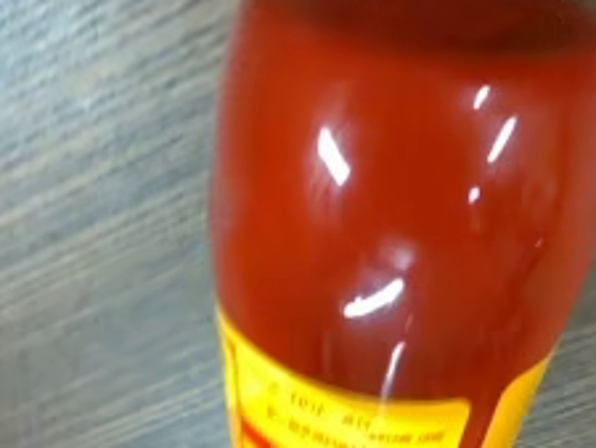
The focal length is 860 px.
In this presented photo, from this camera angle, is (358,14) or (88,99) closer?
(358,14)

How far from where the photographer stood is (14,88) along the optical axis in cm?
18.4

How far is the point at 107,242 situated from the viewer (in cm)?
19.5

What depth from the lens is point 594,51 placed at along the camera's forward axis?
11.1 centimetres

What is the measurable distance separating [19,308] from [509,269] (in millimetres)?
133

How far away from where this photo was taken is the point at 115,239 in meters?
0.194

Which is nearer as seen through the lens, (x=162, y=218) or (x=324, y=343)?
(x=324, y=343)

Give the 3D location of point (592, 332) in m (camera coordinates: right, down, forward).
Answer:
(0.064, 0.023, 0.179)

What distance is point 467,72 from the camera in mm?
103

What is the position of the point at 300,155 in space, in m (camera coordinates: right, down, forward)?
(0.001, -0.009, 0.108)

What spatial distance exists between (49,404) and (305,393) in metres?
0.116

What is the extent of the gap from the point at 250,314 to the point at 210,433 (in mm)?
99

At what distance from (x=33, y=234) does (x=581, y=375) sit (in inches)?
4.89

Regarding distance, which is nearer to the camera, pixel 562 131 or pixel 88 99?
pixel 562 131

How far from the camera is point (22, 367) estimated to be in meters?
0.215

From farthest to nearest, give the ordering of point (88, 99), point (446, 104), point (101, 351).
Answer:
point (101, 351)
point (88, 99)
point (446, 104)

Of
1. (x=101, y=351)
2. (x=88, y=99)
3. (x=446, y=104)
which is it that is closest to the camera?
(x=446, y=104)

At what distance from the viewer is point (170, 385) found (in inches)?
8.20

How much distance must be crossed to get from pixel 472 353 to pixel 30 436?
0.144 metres

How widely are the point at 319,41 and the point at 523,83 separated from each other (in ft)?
0.085

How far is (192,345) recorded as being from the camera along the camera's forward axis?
202 millimetres

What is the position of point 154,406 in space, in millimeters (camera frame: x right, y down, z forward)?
(-33, 43, 212)

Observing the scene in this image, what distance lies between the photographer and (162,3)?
169 millimetres
